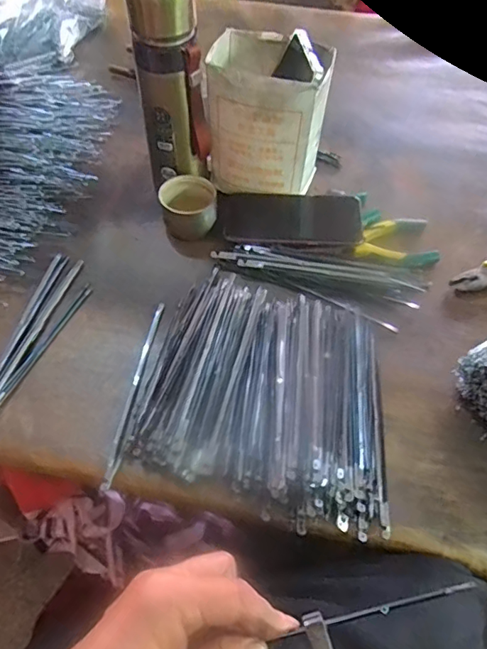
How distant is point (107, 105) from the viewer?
670mm

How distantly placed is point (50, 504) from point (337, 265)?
0.618m

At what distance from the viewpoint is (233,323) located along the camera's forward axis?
48.5 centimetres

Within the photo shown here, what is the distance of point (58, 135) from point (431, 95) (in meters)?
0.555

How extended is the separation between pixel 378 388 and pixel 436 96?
0.537m

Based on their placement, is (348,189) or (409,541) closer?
(409,541)

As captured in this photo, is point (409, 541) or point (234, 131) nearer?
point (409, 541)

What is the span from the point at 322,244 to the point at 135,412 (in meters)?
0.278

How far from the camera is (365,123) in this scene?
723 mm

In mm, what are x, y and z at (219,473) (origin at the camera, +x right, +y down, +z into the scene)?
(-19, 122, 406)

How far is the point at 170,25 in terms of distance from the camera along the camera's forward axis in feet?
1.509

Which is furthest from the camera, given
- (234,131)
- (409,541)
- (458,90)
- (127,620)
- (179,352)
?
(458,90)

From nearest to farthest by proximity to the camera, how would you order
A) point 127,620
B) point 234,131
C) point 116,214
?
point 127,620
point 234,131
point 116,214

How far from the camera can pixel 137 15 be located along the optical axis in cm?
45.2

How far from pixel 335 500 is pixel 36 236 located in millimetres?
420

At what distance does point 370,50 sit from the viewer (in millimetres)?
839

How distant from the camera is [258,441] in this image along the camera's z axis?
0.414 m

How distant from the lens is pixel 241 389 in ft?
1.464

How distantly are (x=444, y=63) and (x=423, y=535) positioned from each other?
2.455 ft

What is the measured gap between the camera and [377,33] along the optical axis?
0.859m

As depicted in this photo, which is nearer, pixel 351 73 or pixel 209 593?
pixel 209 593

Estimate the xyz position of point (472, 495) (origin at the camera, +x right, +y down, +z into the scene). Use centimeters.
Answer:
(19.3, 14.4, 41.8)

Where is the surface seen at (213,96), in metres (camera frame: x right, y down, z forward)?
(-0.032, -0.241, 0.523)
